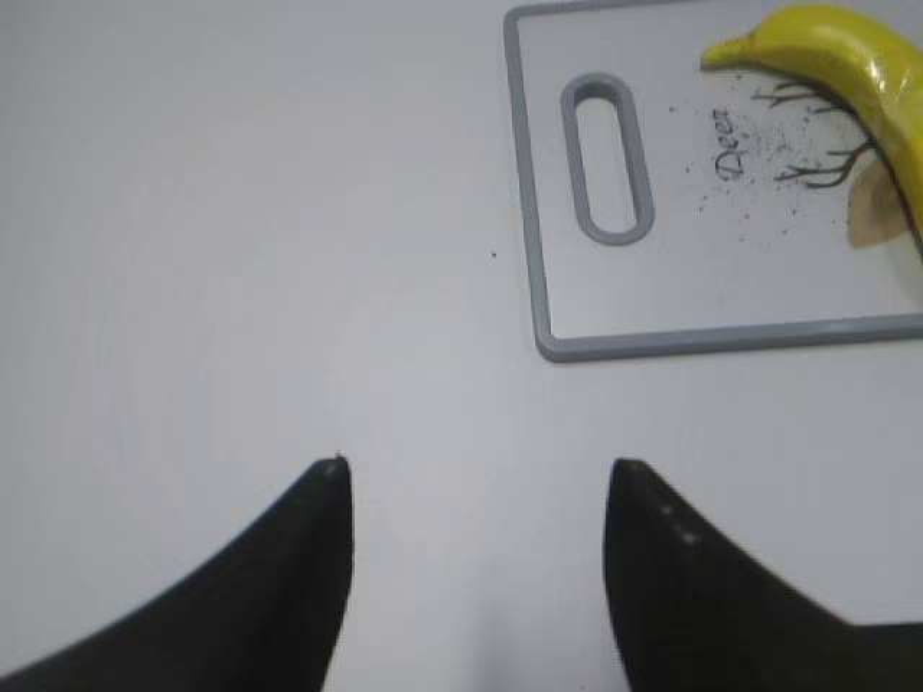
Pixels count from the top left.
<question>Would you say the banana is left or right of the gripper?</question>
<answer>right</answer>
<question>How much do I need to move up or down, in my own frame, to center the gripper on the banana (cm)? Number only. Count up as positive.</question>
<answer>+7.8</answer>
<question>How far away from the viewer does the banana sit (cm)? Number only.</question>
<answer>36.9</answer>
